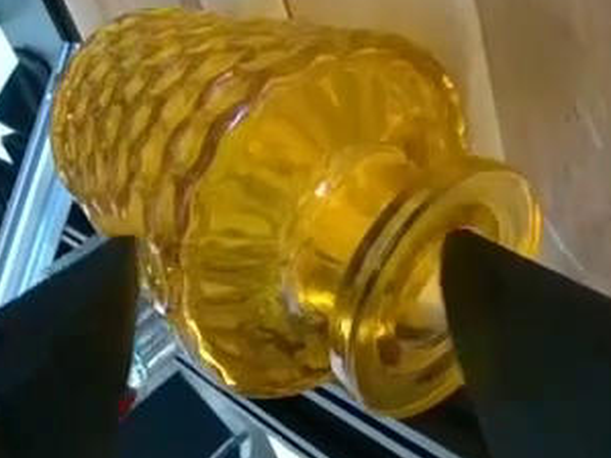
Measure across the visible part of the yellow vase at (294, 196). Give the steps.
True span ~ 6.2 cm
Endpoints: (156, 301), (450, 80)
Span in pixels = sqrt((450 - 156)**2 + (301 - 80)**2) = 368 px
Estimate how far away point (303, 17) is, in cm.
16.0
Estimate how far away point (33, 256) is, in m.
0.276
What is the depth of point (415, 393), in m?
0.106
